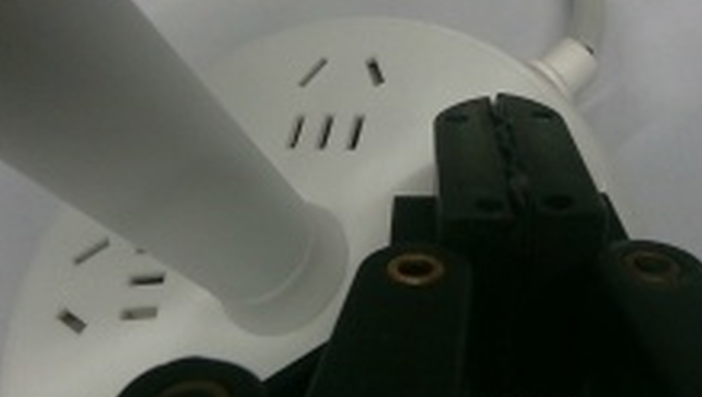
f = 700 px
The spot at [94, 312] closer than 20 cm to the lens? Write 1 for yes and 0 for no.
1
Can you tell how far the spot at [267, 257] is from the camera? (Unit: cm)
10.8
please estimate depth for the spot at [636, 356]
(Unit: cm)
6.2
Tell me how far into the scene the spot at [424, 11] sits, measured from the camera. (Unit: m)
0.184
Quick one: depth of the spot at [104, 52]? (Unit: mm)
73
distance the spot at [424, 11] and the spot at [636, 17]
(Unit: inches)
2.2
